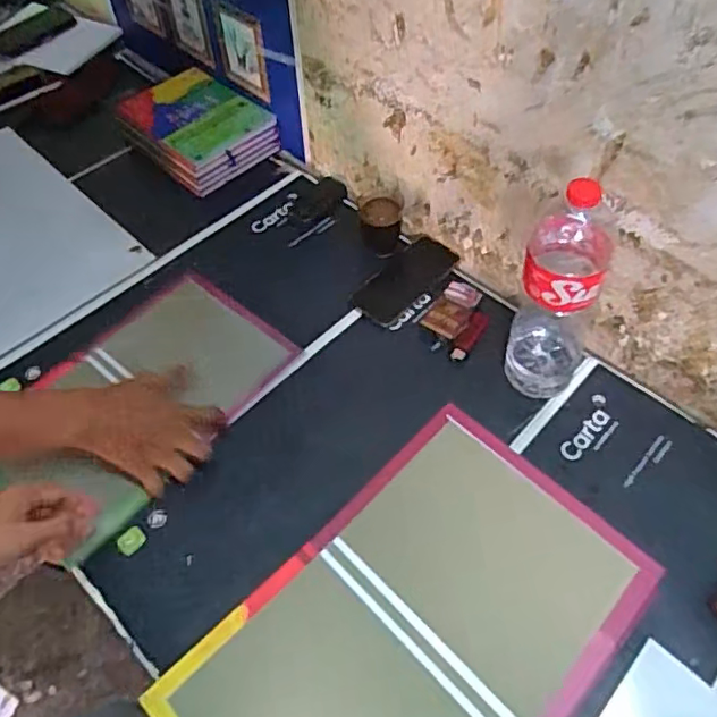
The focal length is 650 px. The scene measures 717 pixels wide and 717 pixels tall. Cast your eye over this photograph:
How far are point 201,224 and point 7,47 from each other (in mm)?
730

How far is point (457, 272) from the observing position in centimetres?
97.1

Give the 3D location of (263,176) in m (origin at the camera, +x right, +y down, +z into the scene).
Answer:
(-0.169, -0.329, 1.143)

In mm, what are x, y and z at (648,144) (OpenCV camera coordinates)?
(303, -223, 644)

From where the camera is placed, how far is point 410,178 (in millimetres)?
968

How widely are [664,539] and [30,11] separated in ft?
5.255

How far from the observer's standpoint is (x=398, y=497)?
0.755 metres

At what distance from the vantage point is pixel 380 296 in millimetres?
952

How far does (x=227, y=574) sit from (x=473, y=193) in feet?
1.876

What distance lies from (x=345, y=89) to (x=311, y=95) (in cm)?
8.9

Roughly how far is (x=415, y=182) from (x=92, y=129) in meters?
0.669

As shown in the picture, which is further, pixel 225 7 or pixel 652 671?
pixel 225 7

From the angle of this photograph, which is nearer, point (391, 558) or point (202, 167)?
point (391, 558)

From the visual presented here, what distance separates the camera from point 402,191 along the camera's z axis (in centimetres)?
99.8

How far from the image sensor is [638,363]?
2.789 feet

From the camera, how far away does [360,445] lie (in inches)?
32.63

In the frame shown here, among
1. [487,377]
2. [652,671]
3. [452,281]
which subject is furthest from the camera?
[452,281]

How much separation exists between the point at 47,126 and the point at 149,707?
1108mm

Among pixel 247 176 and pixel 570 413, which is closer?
pixel 570 413

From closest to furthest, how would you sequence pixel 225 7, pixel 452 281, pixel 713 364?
pixel 713 364 → pixel 452 281 → pixel 225 7

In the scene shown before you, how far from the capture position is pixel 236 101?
45.88 inches

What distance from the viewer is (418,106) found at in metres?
0.860

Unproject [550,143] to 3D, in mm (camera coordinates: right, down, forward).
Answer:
(227, -254, 732)
